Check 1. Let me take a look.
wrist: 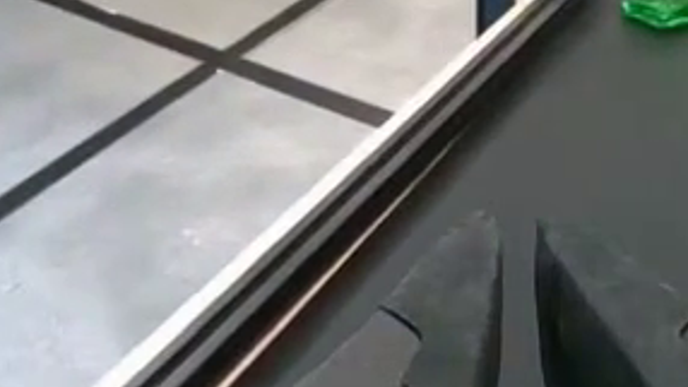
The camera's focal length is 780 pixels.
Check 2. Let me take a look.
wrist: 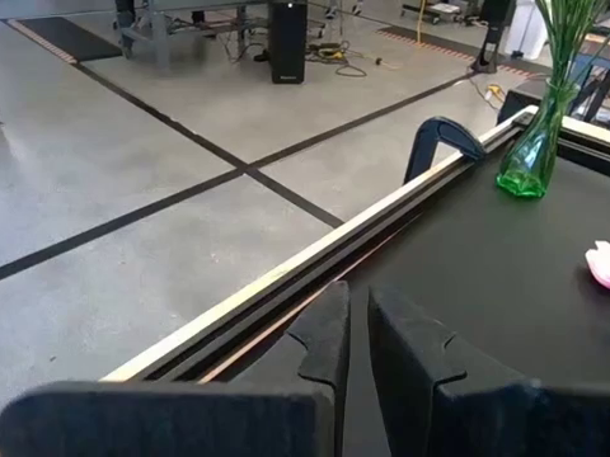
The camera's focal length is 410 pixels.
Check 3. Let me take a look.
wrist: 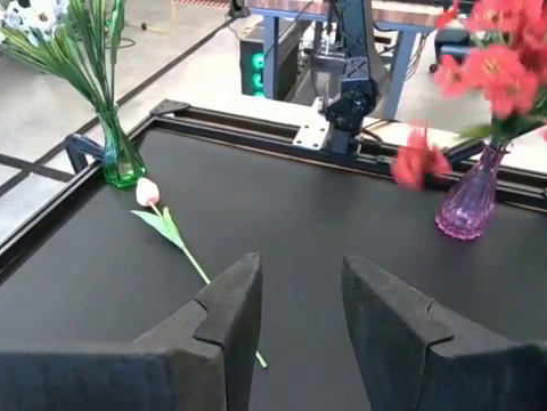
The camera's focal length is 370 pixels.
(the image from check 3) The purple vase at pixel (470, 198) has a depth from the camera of 0.48m.
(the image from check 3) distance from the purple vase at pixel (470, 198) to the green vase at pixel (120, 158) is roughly 0.51m
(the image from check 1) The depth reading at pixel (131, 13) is 2.50m.
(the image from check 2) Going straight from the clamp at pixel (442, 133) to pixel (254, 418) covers 0.55m.
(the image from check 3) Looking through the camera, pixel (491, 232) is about 0.53m away.
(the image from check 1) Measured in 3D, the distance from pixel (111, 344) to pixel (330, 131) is 0.69m.
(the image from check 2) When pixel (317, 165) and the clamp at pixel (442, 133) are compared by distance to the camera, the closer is the clamp at pixel (442, 133).
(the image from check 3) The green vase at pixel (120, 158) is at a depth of 0.57m.
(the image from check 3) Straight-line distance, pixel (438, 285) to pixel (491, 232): 0.14m.
